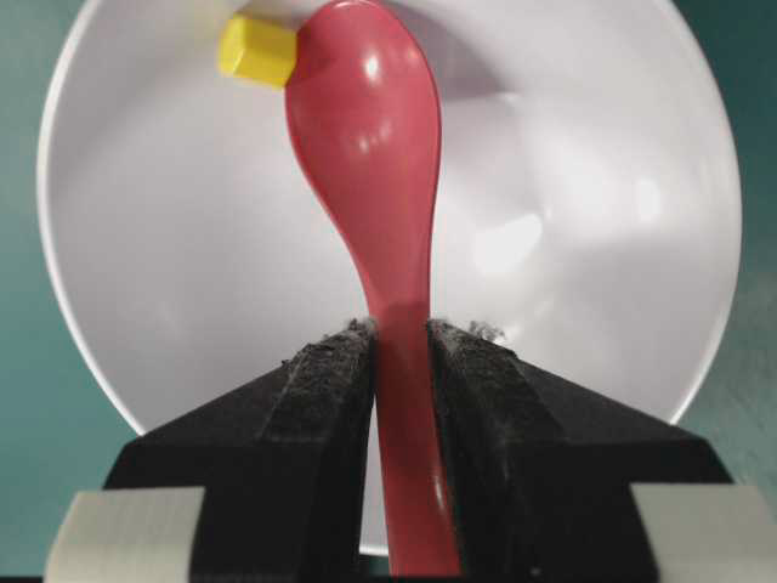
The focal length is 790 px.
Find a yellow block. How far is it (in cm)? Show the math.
Pixel: (257, 49)
Edges: (221, 41), (295, 59)
Apparent size = √((295 − 221)² + (59 − 41)²) = 76 px
Real size ≈ 1.8 cm
Depth = focal length × real size ÷ apparent size = 790 × 1.8 ÷ 76 = 18.7 cm
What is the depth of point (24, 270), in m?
0.27
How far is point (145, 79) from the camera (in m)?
0.18
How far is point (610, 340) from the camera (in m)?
0.19
